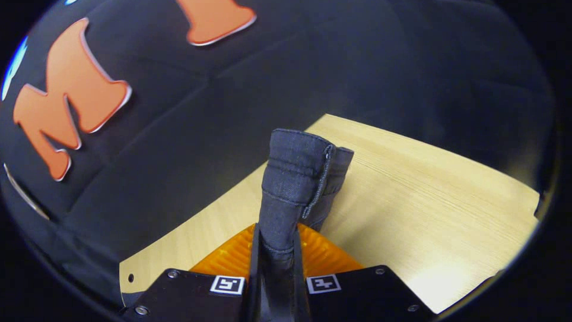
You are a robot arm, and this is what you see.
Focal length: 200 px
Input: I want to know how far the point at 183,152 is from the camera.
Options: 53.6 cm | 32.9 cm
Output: 32.9 cm
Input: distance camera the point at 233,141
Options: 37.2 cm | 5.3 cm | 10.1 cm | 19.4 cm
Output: 37.2 cm
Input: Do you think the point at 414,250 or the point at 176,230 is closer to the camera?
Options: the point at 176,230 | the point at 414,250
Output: the point at 414,250
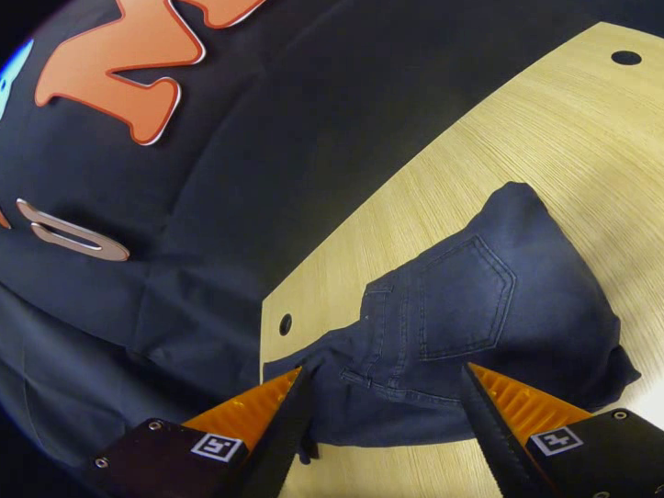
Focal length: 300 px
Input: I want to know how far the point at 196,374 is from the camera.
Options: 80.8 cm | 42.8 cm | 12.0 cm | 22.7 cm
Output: 80.8 cm
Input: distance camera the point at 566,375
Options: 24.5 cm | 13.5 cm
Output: 13.5 cm
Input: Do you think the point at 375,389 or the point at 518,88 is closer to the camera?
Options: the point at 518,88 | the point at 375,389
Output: the point at 375,389
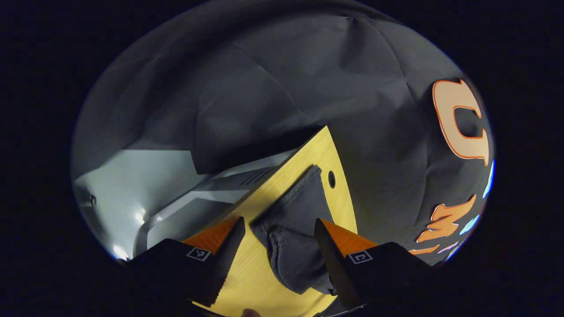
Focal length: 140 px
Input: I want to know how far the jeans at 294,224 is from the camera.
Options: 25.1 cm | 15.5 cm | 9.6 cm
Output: 25.1 cm
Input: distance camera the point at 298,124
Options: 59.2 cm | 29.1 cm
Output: 59.2 cm
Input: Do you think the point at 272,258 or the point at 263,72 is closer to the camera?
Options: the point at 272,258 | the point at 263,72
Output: the point at 272,258
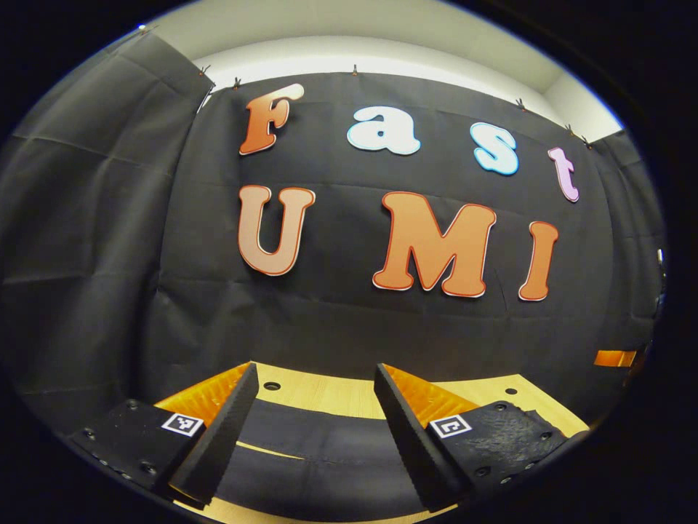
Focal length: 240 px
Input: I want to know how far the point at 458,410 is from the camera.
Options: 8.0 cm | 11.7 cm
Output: 8.0 cm
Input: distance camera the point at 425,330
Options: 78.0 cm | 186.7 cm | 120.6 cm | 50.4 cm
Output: 78.0 cm
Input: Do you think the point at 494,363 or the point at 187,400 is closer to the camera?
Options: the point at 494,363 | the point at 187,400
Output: the point at 187,400
